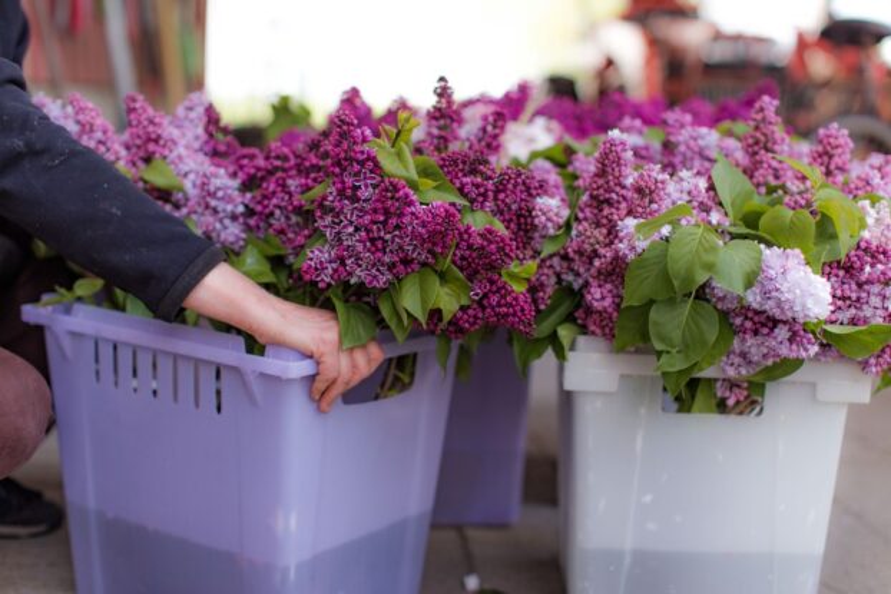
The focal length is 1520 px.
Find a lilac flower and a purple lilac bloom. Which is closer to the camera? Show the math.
Lilac flower: at (764, 342), depth ~ 153.4 cm
Purple lilac bloom: at (767, 146), depth ~ 177.5 cm
Depths: 153.4 < 177.5
Closer to the camera: lilac flower
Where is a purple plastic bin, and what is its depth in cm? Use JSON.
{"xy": [484, 442], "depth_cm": 211.1}
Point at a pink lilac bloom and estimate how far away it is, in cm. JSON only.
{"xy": [377, 235], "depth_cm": 153.2}
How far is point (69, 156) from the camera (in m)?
1.544
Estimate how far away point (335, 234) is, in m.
1.566
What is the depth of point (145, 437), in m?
1.712
